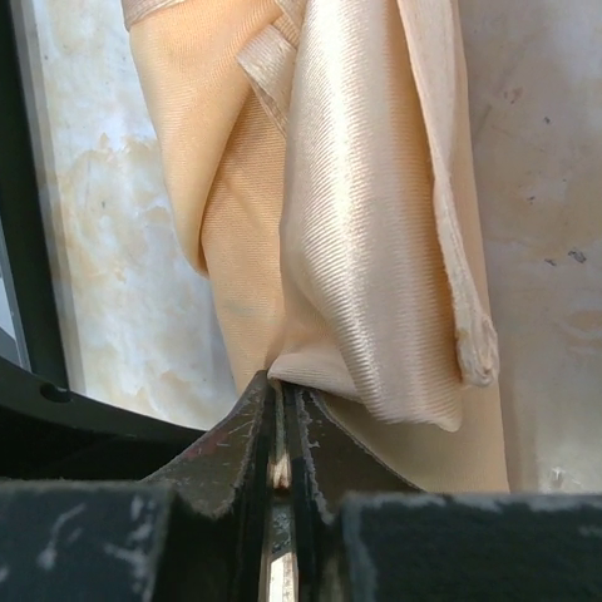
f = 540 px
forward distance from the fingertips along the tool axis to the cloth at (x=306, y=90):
1.9 cm
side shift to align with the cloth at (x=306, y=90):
Right by 0.6 cm
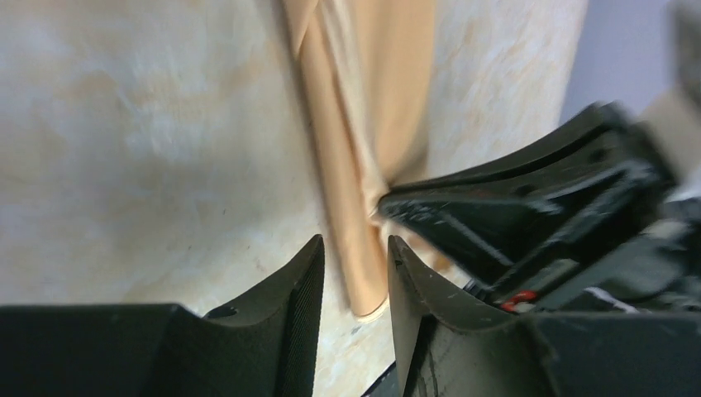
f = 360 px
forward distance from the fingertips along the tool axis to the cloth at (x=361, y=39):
8.6 cm
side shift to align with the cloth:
Right by 0.2 cm
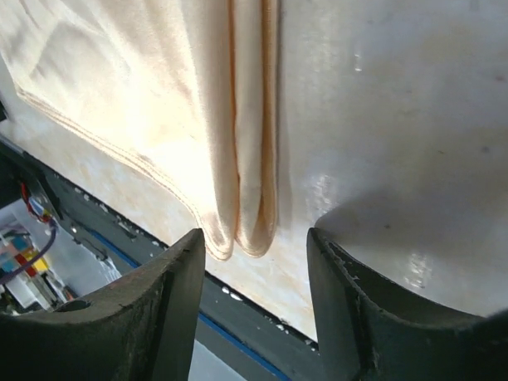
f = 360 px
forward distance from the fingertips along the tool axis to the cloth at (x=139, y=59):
5.3 cm
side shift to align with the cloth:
Left by 4.7 cm
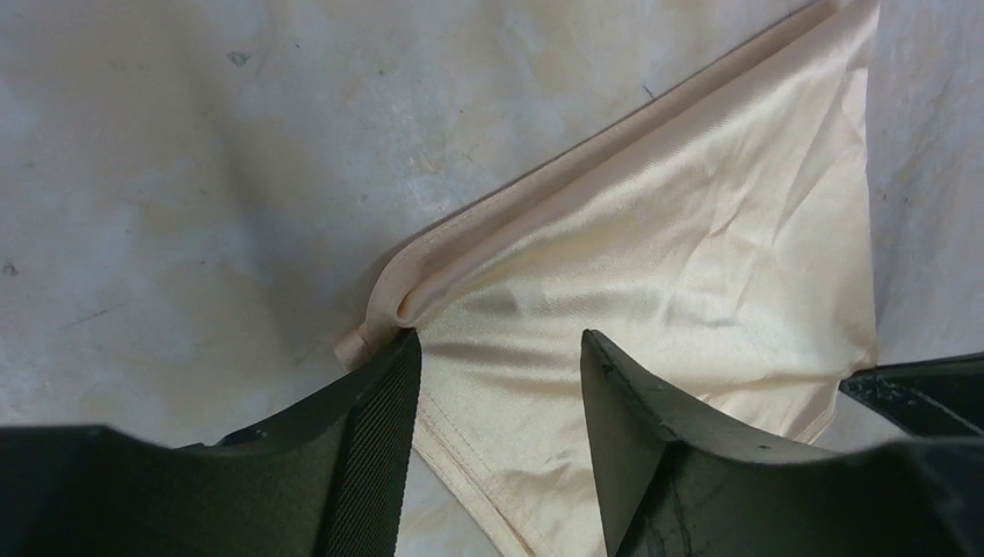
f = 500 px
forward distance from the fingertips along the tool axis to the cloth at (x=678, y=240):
6.0 cm
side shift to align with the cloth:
Right by 7.1 cm
